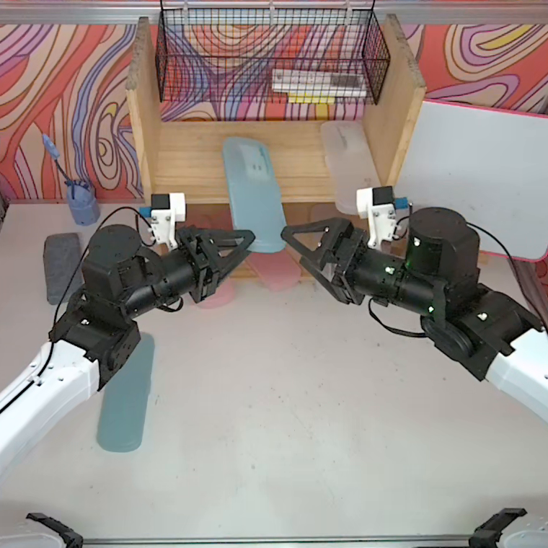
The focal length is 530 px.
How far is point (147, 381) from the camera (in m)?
0.945
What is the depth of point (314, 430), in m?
0.893
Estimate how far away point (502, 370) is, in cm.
50.8
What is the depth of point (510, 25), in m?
0.965
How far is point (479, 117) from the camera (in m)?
1.010
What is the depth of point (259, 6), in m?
0.901
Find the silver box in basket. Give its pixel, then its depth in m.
(301, 84), 0.833 m
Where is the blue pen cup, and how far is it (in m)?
(84, 197), 1.127 m
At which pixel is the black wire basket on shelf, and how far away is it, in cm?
(272, 41), 98.2 cm
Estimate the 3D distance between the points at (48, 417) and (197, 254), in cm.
24.0
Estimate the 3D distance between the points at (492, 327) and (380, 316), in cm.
13.0
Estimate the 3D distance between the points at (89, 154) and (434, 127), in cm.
71.9
